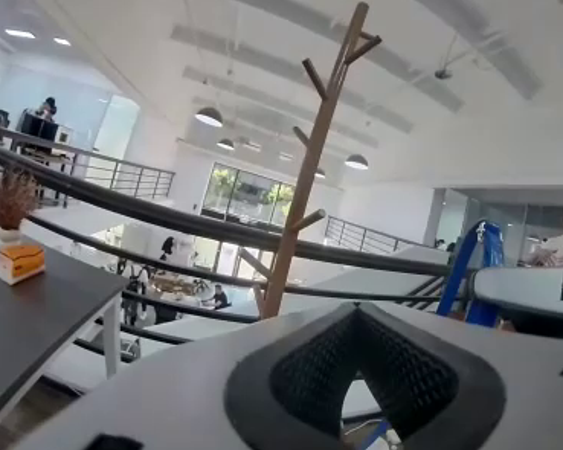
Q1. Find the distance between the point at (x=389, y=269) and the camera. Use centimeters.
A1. The camera is 121.2 centimeters from the point at (x=389, y=269).

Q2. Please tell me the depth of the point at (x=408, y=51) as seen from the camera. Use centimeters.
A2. Roughly 247.3 centimeters from the viewpoint.

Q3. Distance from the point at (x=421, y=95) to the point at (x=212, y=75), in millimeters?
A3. Roughly 4760 millimeters.

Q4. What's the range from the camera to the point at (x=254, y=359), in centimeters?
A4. It's roughly 7.7 centimeters from the lens.

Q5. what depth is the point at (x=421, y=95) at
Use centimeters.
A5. 324.1 centimeters from the camera.

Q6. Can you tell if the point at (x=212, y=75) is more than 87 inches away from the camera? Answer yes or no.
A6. yes

